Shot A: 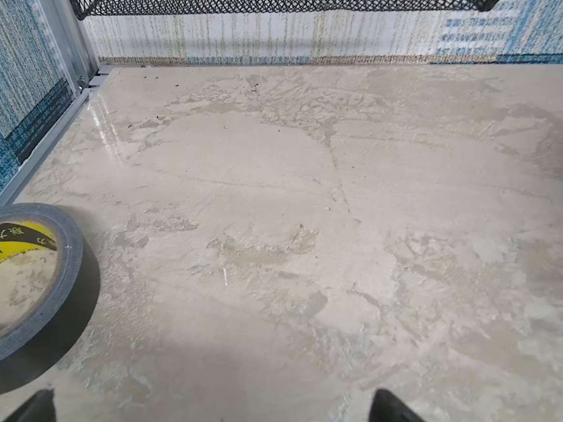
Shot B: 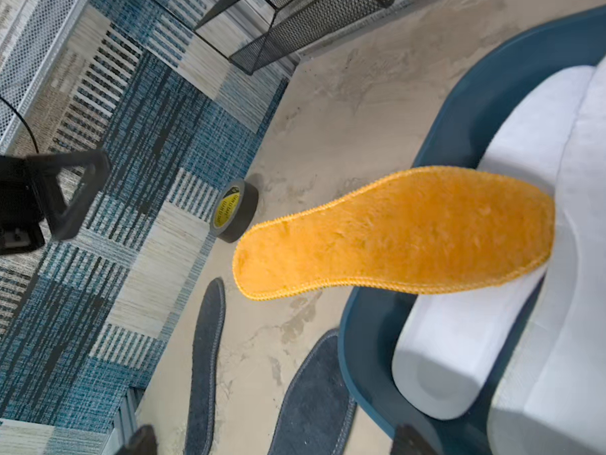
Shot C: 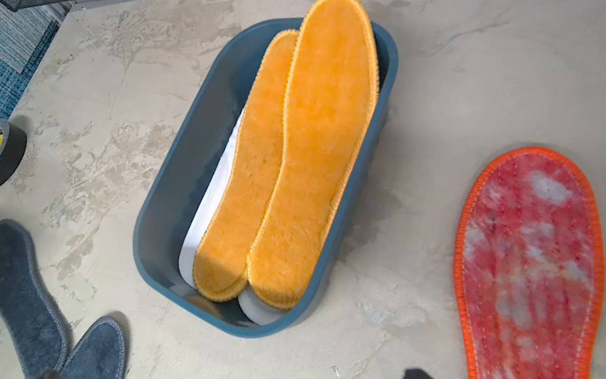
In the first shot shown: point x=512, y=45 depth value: 40 cm
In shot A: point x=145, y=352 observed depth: 16 cm
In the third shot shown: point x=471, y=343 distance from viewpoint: 24 cm
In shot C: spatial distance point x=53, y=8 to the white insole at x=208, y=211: 63 cm
